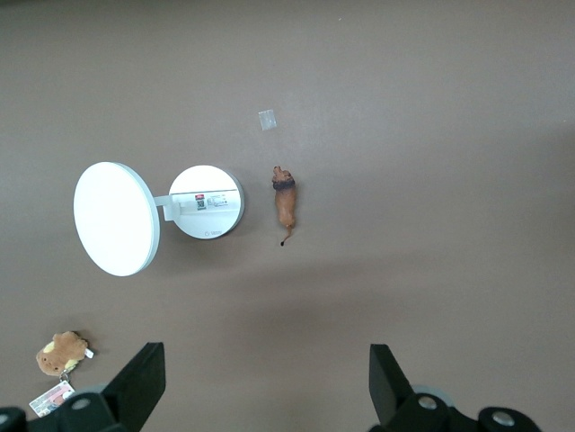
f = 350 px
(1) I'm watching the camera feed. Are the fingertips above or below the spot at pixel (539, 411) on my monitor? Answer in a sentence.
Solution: In the frame, the fingertips are above the spot at pixel (539, 411).
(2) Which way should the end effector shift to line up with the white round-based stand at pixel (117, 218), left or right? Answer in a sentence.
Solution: Pretty sure it's left.
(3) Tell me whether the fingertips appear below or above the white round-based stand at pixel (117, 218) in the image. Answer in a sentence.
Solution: The fingertips appear below the white round-based stand at pixel (117, 218) in the image.
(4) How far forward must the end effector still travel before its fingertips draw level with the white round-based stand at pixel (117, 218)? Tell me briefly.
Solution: Estimated 18.8 cm.
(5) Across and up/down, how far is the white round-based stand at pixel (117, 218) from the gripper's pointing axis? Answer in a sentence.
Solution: Move 16.4 cm to the left and 4.8 cm up.
